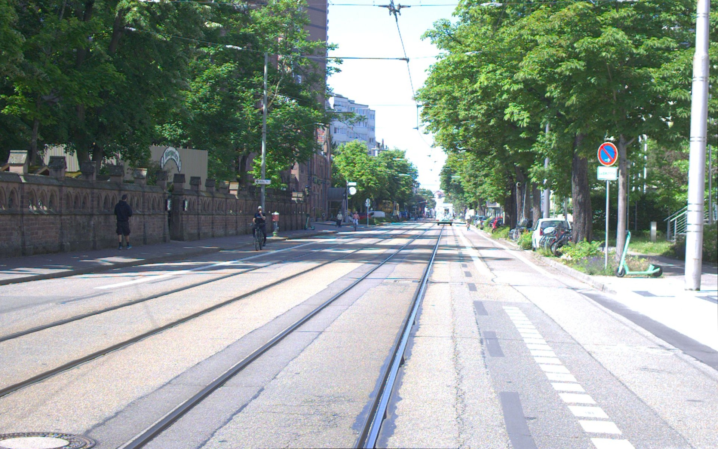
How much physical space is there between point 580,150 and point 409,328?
90.7ft

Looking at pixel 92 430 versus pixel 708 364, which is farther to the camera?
pixel 708 364

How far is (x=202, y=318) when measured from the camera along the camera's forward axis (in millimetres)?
16819

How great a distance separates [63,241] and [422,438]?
99.9 feet

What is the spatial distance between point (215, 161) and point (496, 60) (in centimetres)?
2866

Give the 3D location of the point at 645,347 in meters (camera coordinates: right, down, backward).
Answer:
(3.37, 1.47, -14.95)

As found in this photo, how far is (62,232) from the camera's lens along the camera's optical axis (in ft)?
123

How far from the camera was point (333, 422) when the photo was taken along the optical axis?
9.19m

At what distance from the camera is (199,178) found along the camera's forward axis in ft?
224

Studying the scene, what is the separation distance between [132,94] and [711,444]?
1718 inches

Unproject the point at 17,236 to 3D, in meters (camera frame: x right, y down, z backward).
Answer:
(-8.92, 0.42, -33.64)

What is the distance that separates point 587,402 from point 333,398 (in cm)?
204

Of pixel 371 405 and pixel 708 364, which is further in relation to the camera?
pixel 708 364

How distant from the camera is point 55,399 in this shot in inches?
384

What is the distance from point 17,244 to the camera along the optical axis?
33504 millimetres

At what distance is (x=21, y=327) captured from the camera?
15.2m

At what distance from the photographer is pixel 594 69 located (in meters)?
32.3

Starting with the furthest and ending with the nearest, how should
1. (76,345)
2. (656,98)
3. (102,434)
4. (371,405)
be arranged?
(656,98) > (76,345) > (371,405) > (102,434)

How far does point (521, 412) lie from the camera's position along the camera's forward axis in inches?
377

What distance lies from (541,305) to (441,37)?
26.5 m

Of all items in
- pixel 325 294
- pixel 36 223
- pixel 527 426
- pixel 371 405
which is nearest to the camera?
pixel 527 426

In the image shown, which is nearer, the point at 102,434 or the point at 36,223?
the point at 102,434

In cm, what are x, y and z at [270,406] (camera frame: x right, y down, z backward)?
(-65, 140, -969)
